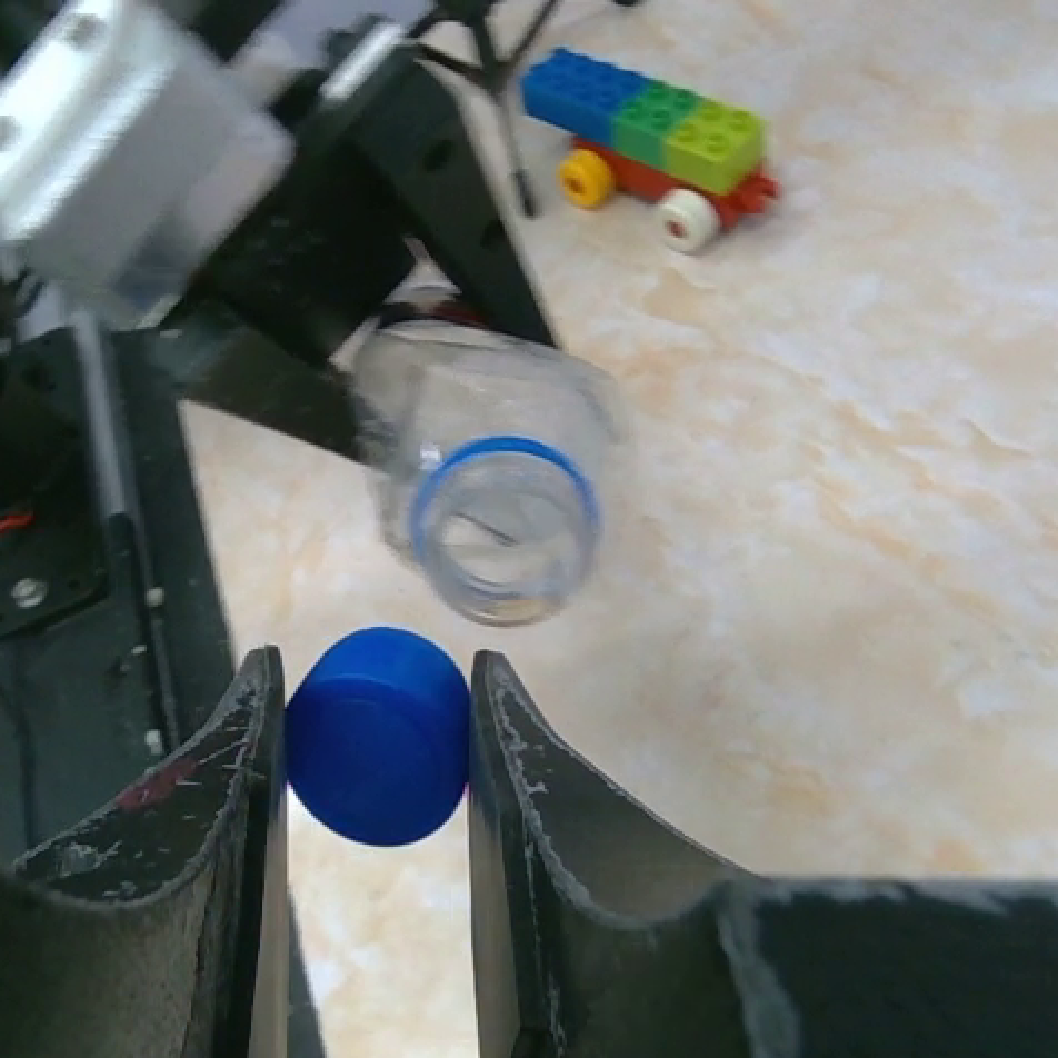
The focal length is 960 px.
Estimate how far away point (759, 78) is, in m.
0.505
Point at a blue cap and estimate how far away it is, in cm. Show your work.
Pixel: (381, 699)
Edge pixels: (373, 843), (380, 627)
Size in the image = √((380 − 373)² + (843 − 627)²) = 216 px
Real size ≈ 3.1 cm
Depth = focal length × real size / size in the image = 960 × 3.1 / 216 = 13.8 cm
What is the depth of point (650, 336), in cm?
43.5
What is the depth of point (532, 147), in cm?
52.8
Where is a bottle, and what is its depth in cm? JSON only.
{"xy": [505, 390], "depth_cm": 18.7}
